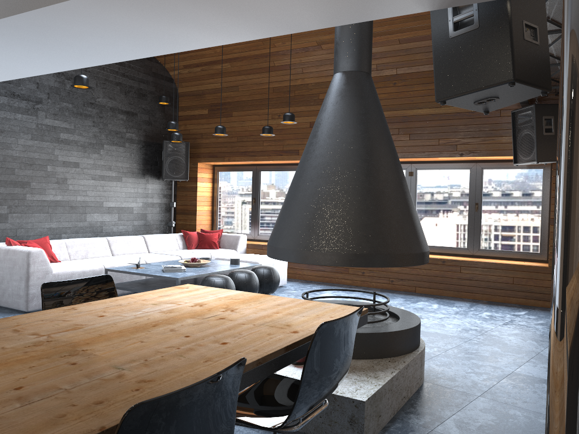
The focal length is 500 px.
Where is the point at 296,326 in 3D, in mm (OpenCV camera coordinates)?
(27, 465, 2113)

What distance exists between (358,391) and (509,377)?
1.66 m

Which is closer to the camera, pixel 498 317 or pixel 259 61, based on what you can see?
pixel 498 317

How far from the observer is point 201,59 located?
8676mm

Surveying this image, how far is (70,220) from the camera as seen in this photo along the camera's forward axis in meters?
7.58

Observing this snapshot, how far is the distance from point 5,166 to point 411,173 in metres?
5.78

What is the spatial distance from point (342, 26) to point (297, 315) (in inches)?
89.3

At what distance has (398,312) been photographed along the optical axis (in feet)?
12.8

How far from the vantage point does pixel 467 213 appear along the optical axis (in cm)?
738

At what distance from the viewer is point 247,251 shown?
8.75 m

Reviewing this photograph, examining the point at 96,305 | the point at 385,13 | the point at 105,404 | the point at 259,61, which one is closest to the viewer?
the point at 105,404

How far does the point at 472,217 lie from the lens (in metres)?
7.32

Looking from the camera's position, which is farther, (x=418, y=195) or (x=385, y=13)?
(x=418, y=195)

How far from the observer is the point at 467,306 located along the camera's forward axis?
20.9 ft

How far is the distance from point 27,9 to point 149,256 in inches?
182

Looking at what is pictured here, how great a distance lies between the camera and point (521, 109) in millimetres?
6098

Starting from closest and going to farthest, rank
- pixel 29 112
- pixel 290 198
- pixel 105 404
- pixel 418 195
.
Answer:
pixel 105 404 → pixel 290 198 → pixel 29 112 → pixel 418 195

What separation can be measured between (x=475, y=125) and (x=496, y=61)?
4.70m

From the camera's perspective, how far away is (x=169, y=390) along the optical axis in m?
1.36

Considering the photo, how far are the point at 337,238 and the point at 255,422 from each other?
1.54 metres

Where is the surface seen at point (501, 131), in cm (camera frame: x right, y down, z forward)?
(283, -112, 670)

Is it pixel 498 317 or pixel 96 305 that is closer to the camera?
pixel 96 305

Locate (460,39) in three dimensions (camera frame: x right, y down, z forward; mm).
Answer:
(886, -916, 2597)
